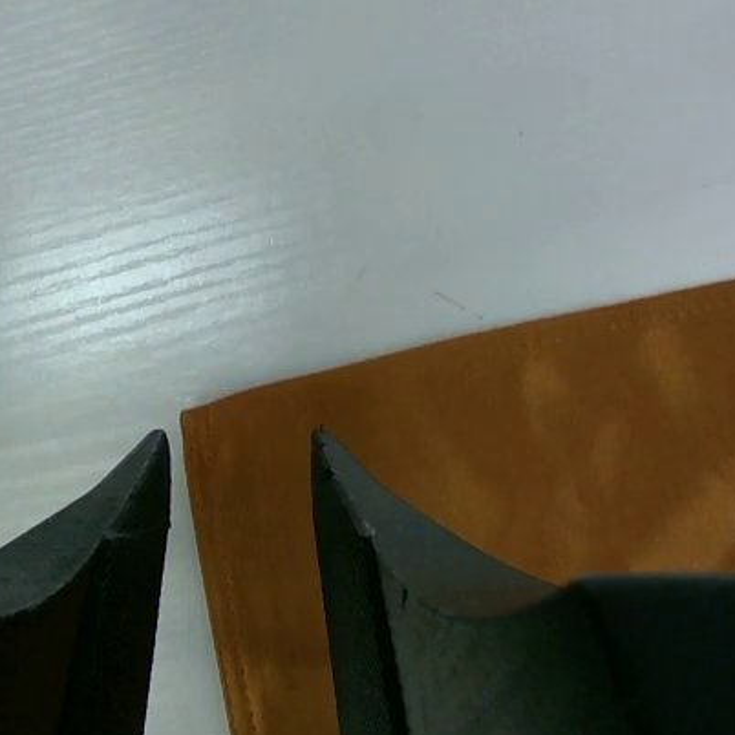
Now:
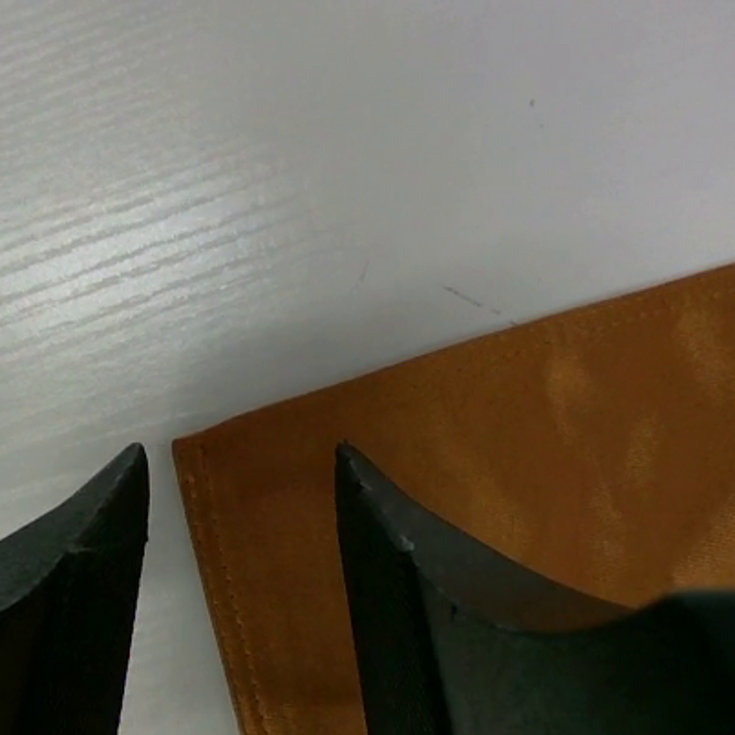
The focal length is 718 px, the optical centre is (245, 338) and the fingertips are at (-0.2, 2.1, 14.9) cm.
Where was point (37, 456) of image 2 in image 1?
[52, 417]
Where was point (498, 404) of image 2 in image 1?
[476, 399]
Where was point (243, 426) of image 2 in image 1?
[243, 401]
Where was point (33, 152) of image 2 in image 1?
[75, 146]
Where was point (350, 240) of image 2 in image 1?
[350, 243]
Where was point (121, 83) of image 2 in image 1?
[157, 91]
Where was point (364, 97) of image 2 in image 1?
[371, 119]
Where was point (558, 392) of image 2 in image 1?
[532, 391]
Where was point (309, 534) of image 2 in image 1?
[297, 505]
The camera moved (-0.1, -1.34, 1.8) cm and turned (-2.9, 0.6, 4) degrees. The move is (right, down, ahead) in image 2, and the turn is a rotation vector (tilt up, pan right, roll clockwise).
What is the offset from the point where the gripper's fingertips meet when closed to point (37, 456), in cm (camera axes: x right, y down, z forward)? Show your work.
In image 1: (52, 417)
Lens distortion: small
With the camera's turn undone = (52, 417) rotated by (2.9, -0.6, -4) degrees = (50, 394)
Shift in y = 394 - 456 = -62 px
Pixels from centre = 394 - 338 = 56 px
Depth = (focal length · move down - pixels from centre · move ahead) / shift = (718 · (-1.34) - 56 · 1.8) / (-62) = (-962.12 - 100.8) / (-62) = -1062.92 / (-62) = 17.1 cm
Right of the camera = (x - centre x) · depth / focal length = (37 - 245) · 17.1 / 718 = -5.0 cm
Down from the camera = (y - centre y) · depth / focal length = (456 - 338) · 17.1 / 718 = 2.8 cm
Offset = (right, down, depth) - fingertips = (-5.0, 2.8, 17.1) - (-0.2, 2.1, 14.9) = (-4.8, 0.7, 2.2) cm
Between the fingers? no
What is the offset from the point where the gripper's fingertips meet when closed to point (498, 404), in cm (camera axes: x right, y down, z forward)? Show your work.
In image 1: (476, 399)
Lens distortion: small
With the camera's turn undone = (476, 399) rotated by (2.9, -0.6, -4) degrees = (470, 347)
Shift in y = 347 - 404 = -57 px
Pixels from centre = 347 - 338 = 9 px
Depth = (focal length · move down - pixels from centre · move ahead) / shift = (718 · (-1.34) - 9 · 1.8) / (-57) = (-962.12 - 16.2) / (-57) = -978.32 / (-57) = 17.2 cm
Right of the camera = (x - centre x) · depth / focal length = (498 - 245) · 17.2 / 718 = 6.1 cm
Down from the camera = (y - centre y) · depth / focal length = (404 - 338) · 17.2 / 718 = 1.6 cm
Offset = (right, down, depth) - fingertips = (6.1, 1.6, 17.2) - (-0.2, 2.1, 14.9) = (6.3, -0.5, 2.3) cm
Between the fingers? no
